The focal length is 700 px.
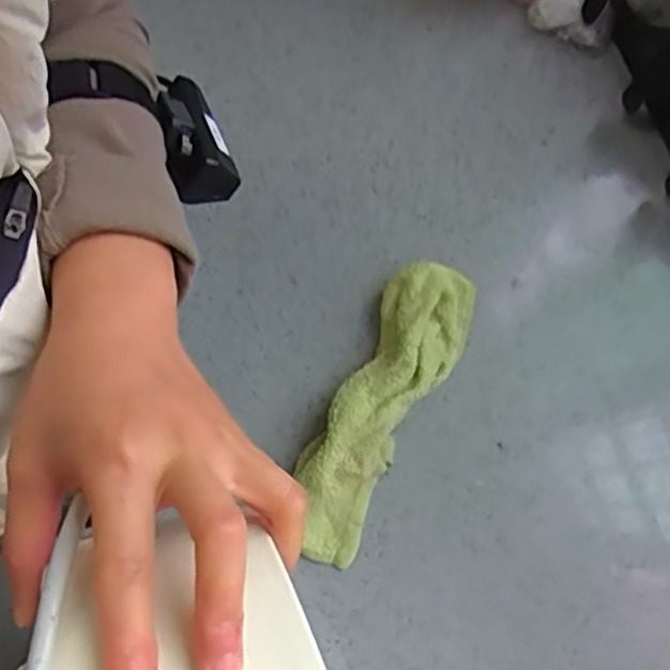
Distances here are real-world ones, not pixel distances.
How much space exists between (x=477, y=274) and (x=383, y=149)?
12.4 cm

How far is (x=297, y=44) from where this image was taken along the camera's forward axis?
574mm

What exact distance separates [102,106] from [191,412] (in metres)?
0.166

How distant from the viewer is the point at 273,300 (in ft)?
1.719

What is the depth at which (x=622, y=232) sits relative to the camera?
534 millimetres

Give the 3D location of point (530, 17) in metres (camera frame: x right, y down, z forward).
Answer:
(0.162, -0.263, 0.581)

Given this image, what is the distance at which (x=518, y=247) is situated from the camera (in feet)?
1.727

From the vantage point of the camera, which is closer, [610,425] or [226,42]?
[610,425]

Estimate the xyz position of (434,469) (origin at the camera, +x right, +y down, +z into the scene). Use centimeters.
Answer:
(7.0, 9.4, 49.3)

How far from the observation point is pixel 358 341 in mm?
514

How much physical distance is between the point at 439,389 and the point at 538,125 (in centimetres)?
22.6

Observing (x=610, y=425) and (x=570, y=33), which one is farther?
(x=570, y=33)

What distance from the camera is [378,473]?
482mm

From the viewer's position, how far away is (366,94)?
0.562 m

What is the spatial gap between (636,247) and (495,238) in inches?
4.37

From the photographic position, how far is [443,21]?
0.577 m

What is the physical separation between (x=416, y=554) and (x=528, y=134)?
1.091 ft

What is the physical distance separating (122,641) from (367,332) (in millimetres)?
340

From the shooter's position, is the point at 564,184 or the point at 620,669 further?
the point at 564,184

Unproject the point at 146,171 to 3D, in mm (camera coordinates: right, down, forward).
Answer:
(-84, -73, 311)

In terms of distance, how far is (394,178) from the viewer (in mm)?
545
